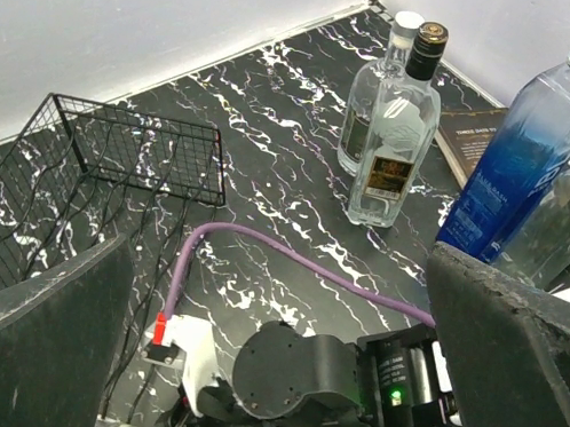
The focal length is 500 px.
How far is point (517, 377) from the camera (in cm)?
9.1
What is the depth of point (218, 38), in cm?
82.9
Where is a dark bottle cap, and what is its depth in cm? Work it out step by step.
Pixel: (433, 33)
Opposite edges: (417, 78), (437, 23)
Size in pixels = √((437 − 417)² + (78 − 23)²) = 59 px
Real size ≈ 5.2 cm
Distance = focal length × real size / size in pixels = 500 × 5.2 / 59 = 44.1 cm
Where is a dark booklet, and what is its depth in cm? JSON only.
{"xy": [466, 127], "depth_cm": 75.8}
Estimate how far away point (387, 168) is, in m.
0.554
